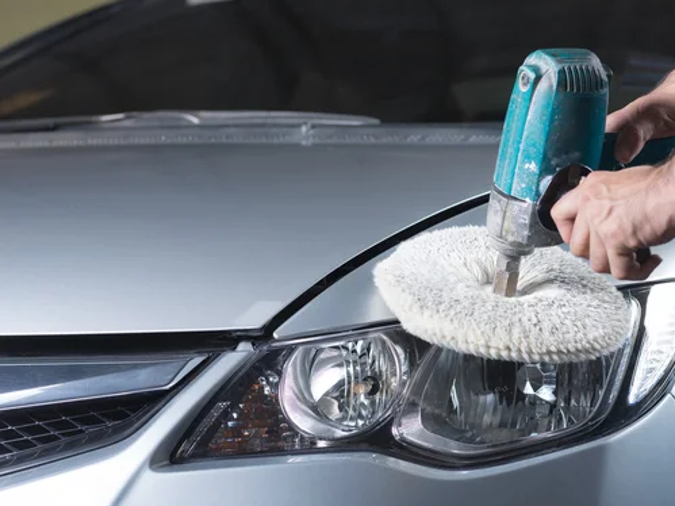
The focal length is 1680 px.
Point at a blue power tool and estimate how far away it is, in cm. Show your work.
Position in the image: (549, 152)
Opposite edges: (495, 290), (590, 52)
Size in pixels = sqrt((590 - 495)^2 + (290 - 52)^2) = 256 px
Real size ≈ 21.3 cm
Distance = focal length * real size / size in pixels = 1680 * 21.3 / 256 = 139.8 cm
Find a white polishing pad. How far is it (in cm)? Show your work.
Position in the image: (498, 321)
Opposite edges: (374, 272), (628, 326)
Size in pixels = sqrt((628 - 374)^2 + (326 - 272)^2) = 260 px
Real size ≈ 22.5 cm
Distance = focal length * real size / size in pixels = 1680 * 22.5 / 260 = 145.4 cm
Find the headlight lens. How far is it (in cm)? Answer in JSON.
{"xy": [438, 391], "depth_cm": 153.0}
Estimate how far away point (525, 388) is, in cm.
153.4
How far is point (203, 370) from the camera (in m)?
1.51
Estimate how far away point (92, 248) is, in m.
1.61
